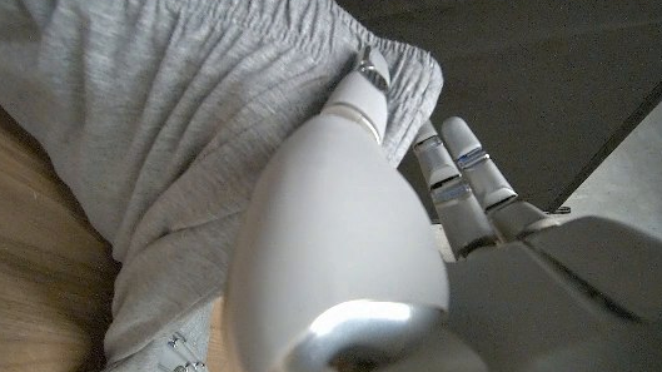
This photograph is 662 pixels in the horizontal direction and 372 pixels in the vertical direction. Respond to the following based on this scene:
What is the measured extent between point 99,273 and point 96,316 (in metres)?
0.033

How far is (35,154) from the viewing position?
219 millimetres

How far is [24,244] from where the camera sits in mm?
212

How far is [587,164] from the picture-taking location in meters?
0.668

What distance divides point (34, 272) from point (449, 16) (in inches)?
21.09

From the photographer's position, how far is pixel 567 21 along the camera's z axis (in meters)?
0.419

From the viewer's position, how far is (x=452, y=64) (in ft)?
1.568

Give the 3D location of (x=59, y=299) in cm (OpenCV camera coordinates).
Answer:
(-20.9, 8.2, 22.6)

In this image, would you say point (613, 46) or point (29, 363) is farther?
point (613, 46)

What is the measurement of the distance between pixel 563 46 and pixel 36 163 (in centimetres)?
67.4

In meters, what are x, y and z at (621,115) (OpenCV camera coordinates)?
(0.615, -0.136, 0.553)

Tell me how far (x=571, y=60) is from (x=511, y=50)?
0.116 metres

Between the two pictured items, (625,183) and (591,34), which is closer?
(591,34)

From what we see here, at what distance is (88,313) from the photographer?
0.241 metres

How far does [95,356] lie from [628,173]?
5.338ft

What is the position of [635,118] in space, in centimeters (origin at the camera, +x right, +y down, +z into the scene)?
(65.2, -13.3, 55.8)

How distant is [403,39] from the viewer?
450 millimetres

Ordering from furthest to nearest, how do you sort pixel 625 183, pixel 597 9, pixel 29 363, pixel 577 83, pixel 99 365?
1. pixel 625 183
2. pixel 577 83
3. pixel 597 9
4. pixel 99 365
5. pixel 29 363

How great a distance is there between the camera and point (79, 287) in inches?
9.34

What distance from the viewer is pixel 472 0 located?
404mm

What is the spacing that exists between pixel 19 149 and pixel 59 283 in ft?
0.310

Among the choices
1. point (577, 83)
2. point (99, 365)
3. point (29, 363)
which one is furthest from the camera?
point (577, 83)
